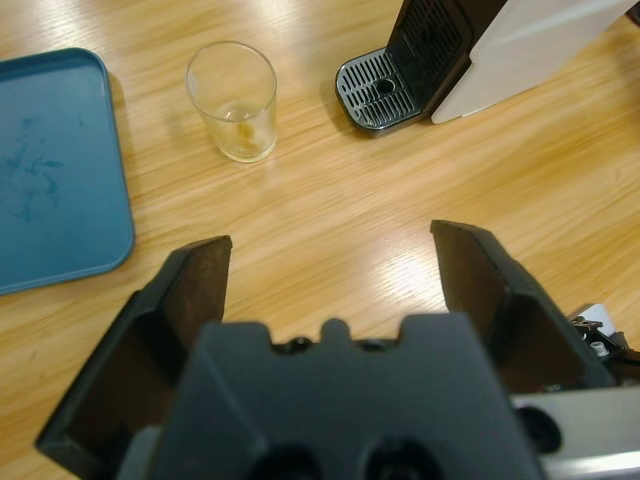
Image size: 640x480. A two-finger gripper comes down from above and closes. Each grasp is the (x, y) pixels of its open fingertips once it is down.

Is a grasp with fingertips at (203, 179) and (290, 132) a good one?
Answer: No

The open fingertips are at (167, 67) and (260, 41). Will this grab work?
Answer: No

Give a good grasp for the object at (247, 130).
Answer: [[184, 104], [283, 85]]

